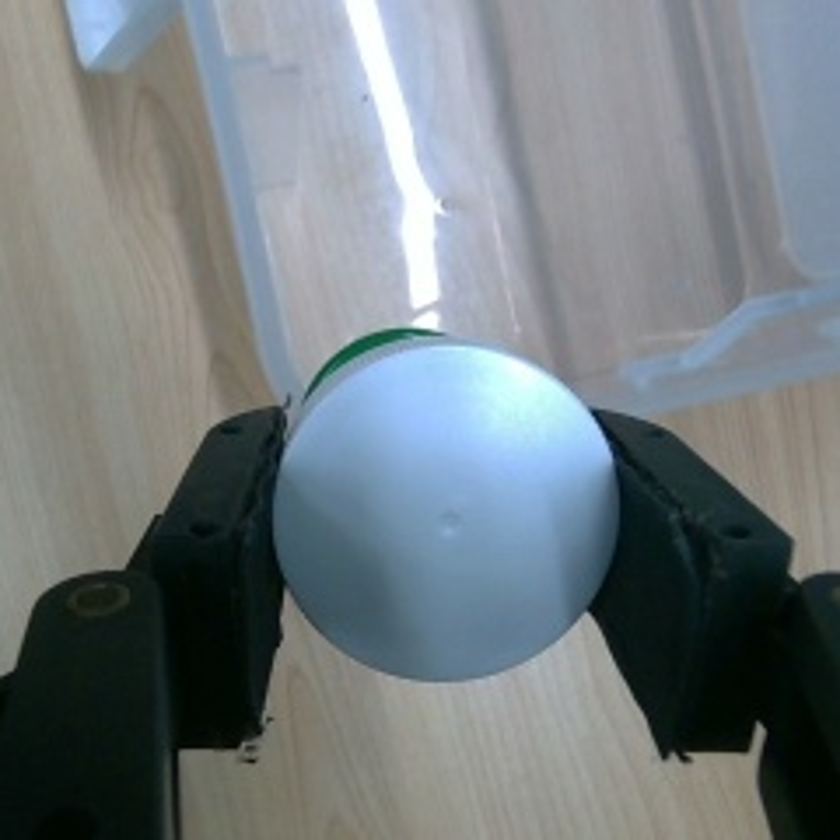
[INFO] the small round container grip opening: 39 millimeters.
